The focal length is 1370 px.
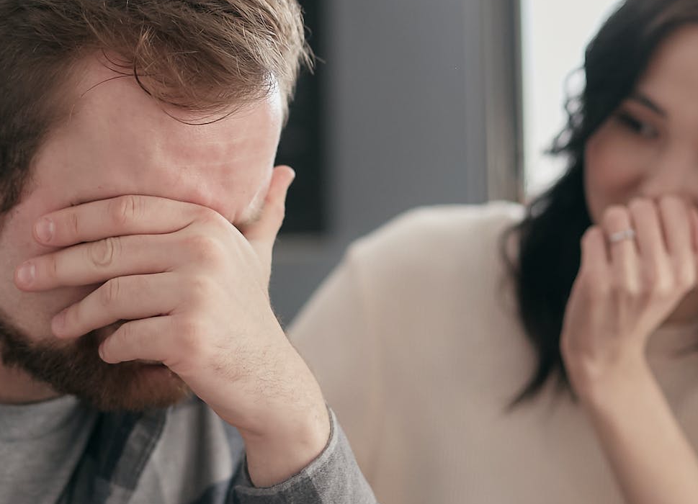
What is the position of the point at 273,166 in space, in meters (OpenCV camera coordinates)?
(-0.06, -0.06, 1.03)

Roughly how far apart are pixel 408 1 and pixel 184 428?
1690 millimetres

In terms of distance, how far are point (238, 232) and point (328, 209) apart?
190 centimetres

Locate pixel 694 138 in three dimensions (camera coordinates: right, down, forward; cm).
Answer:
(30, -10, 122)

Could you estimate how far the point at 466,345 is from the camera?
1.42 m

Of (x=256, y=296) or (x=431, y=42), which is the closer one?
(x=256, y=296)

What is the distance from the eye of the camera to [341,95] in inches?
111

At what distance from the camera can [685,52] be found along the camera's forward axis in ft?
3.96

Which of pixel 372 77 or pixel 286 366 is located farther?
pixel 372 77

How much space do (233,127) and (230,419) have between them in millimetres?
201

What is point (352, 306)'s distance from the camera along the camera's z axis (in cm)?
146

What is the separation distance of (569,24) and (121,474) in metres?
1.70

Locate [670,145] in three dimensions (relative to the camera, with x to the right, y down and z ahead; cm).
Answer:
(29, -10, 124)

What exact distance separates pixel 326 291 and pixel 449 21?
1.23 m

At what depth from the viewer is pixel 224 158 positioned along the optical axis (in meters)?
0.95

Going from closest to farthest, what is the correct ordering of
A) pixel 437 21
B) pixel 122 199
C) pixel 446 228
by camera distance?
pixel 122 199, pixel 446 228, pixel 437 21

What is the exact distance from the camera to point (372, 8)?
2.74m

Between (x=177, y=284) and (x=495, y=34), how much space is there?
1.76 metres

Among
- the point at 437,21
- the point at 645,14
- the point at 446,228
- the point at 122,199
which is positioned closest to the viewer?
the point at 122,199

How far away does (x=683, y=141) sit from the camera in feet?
4.02

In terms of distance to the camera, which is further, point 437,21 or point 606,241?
point 437,21

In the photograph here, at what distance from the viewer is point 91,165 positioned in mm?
926

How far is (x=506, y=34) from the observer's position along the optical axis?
257 cm
